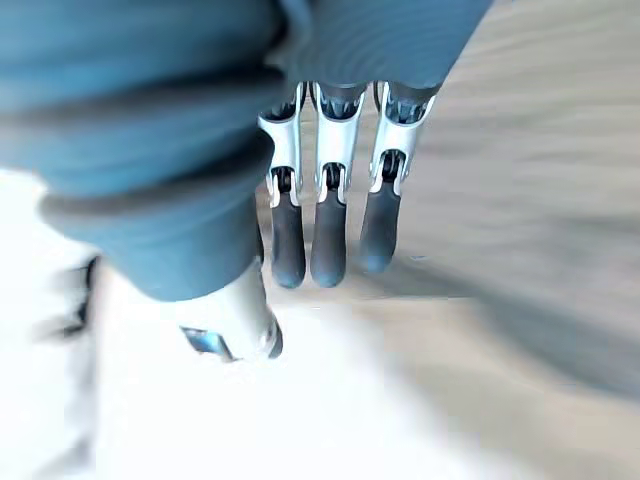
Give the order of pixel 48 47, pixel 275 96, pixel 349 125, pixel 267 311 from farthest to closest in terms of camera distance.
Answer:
pixel 267 311 > pixel 349 125 > pixel 275 96 > pixel 48 47

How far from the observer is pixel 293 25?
0.05 metres

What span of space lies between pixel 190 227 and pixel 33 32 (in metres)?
0.04

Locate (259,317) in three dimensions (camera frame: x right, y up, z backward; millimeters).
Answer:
(-27, -33, -153)

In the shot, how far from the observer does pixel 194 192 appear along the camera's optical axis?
0.06 m

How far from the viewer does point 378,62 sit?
0.07m

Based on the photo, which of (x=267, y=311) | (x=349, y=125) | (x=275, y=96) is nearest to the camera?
(x=275, y=96)

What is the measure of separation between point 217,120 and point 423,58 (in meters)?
0.05

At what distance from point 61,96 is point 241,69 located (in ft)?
0.09

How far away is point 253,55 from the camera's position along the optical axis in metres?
0.05

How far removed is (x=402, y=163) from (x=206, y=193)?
0.09 metres

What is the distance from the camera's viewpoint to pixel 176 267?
0.271 feet

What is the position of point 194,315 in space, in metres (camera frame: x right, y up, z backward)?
(-0.054, -0.029, -0.139)

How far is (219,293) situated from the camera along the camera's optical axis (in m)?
0.13

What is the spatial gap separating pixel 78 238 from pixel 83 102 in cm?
3.2

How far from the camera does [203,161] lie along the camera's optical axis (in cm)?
6.0

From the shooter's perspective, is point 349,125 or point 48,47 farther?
point 349,125

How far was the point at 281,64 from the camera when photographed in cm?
5.9

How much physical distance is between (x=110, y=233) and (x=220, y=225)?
25mm

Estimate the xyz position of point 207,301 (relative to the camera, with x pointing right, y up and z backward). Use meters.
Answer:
(-0.045, -0.022, -0.131)

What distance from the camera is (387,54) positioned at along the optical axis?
67mm

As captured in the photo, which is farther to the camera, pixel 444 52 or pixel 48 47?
pixel 444 52

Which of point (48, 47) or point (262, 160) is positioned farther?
point (262, 160)
